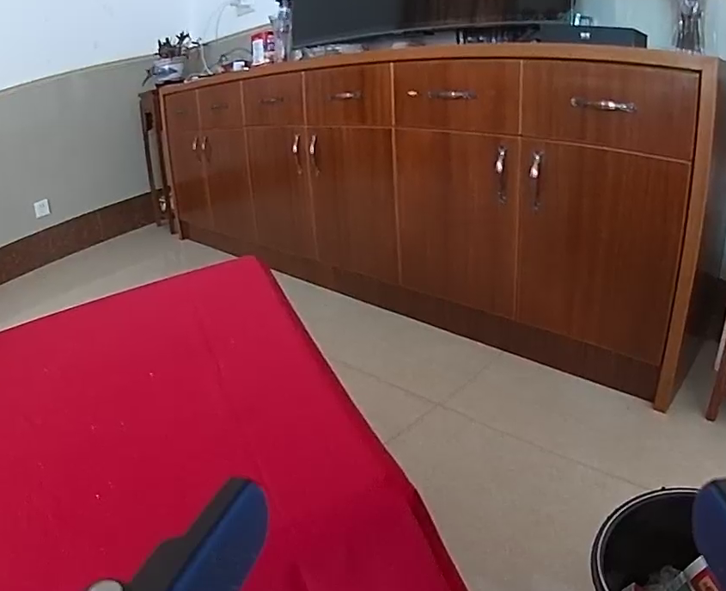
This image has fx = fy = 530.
Which is closer: the spot at [650, 176], the spot at [444, 254]?
Options: the spot at [444, 254] | the spot at [650, 176]
the spot at [650, 176]
Depth to the spot at [33, 227], please.
Options: 16ft | 8ft | 31ft
8ft
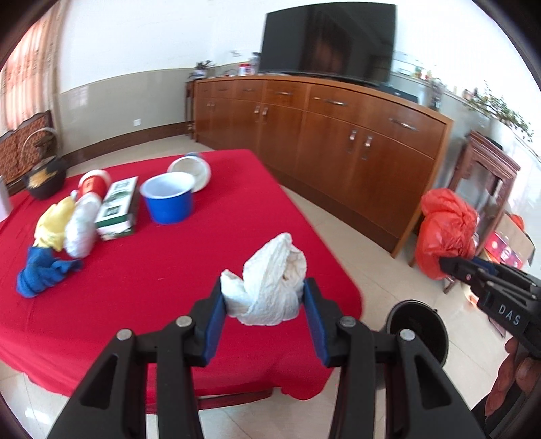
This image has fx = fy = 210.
Which is closer: the spot at [382, 127], the spot at [338, 242]?
Options: the spot at [338, 242] | the spot at [382, 127]
the spot at [382, 127]
Depth to the spot at [162, 119], please.
Options: 4ft | 2ft | 7ft
7ft
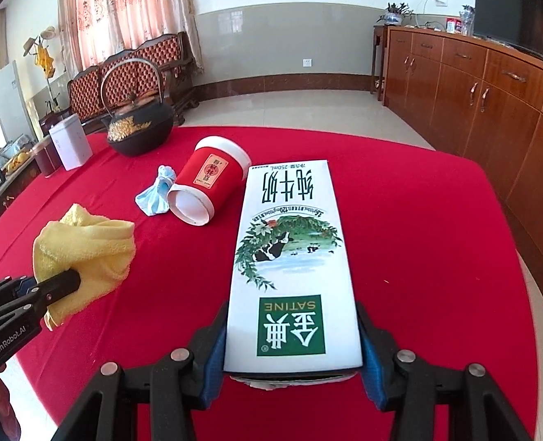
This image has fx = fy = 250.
Which is closer: the spot at [286, 135], the spot at [339, 311]?
Options: the spot at [286, 135] | the spot at [339, 311]
the spot at [339, 311]
Depth to the spot at [346, 130], please.
Options: 8ft | 5ft | 3ft
5ft
